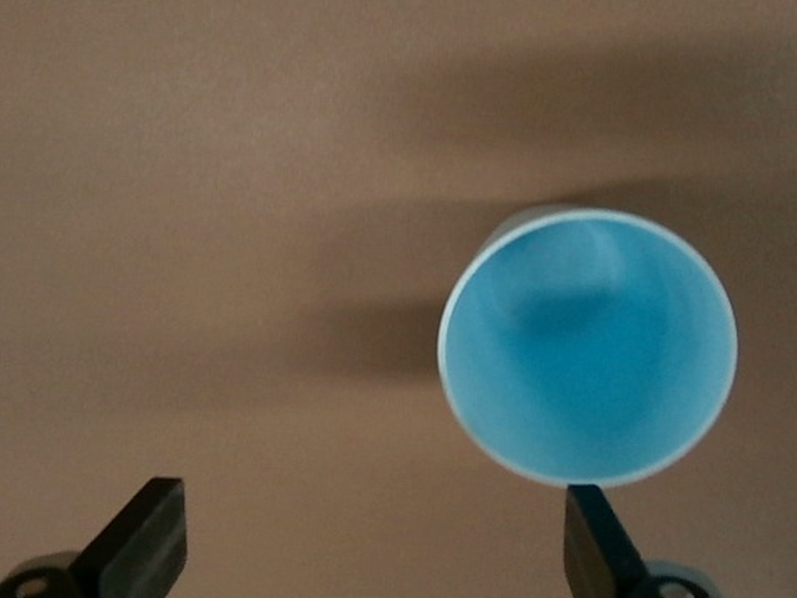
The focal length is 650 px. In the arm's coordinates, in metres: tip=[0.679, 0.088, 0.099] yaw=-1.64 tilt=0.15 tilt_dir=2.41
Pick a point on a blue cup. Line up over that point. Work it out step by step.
Blue cup: at (590, 345)
Where the gripper would land: (414, 371)
Offset right in the picture ≈ 0.067 m
Offset up in the picture ≈ 0.015 m
Picture right, in the arm's axes = (cos(yaw), sin(yaw)) = (cos(-1.64), sin(-1.64)) = (-0.069, -0.998)
Picture up, in the arm's axes = (-sin(yaw), cos(yaw)) = (0.998, -0.069)
Move = offset right × picture right + offset up × picture up = 0.067 × (-0.069, -0.998) + 0.015 × (0.998, -0.069) = (0.010, -0.068) m
New position = tip + move = (0.679, 0.088) + (0.010, -0.068) = (0.689, 0.020) m
Length of the move = √(0.010² + (-0.068)²) = 0.069 m
Lined up before moving (within 0.02 m)? 0.069 ≥ 0.02, so no
